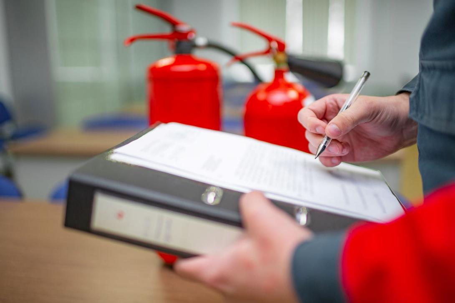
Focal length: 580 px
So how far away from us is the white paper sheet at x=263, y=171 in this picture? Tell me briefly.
Approximately 0.643 meters.
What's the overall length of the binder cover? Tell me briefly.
Probably 0.265 meters.
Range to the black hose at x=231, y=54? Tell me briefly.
Looks like 1.016 meters.
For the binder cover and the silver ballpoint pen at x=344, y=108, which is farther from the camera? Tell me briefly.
The silver ballpoint pen is the more distant one.
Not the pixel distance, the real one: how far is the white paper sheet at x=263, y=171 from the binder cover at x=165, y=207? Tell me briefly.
That's roughly 0.150 meters.
